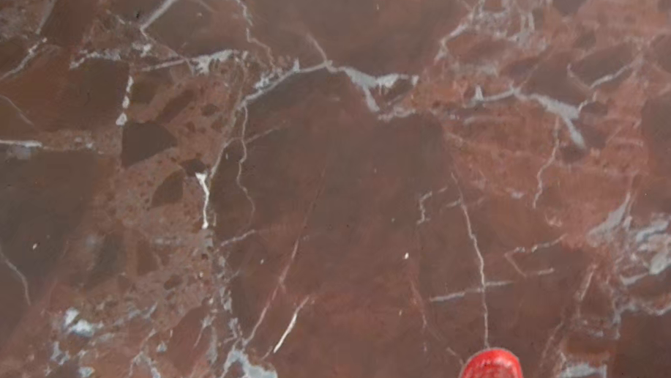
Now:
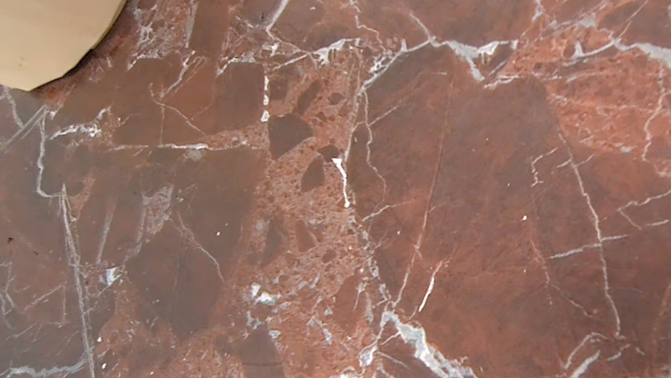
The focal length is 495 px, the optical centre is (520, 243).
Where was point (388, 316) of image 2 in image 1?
[236, 356]
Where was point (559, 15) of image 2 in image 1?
[462, 58]
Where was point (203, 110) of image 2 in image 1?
[44, 104]
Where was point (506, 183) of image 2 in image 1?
[390, 218]
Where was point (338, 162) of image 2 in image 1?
[202, 179]
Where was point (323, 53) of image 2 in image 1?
[203, 61]
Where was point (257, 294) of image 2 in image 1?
[72, 322]
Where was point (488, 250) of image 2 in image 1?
[362, 288]
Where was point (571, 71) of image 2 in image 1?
[469, 113]
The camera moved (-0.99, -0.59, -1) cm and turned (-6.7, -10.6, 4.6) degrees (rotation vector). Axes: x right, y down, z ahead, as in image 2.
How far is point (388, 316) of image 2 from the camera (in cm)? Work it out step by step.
In image 1: (236, 356)
Lens distortion: small, but non-square pixels can throw off triangulation
Depth ≈ 20.5 cm
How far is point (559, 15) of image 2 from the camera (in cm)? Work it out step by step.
In image 1: (462, 58)
Lens distortion: small, but non-square pixels can throw off triangulation
Depth ≈ 21.5 cm
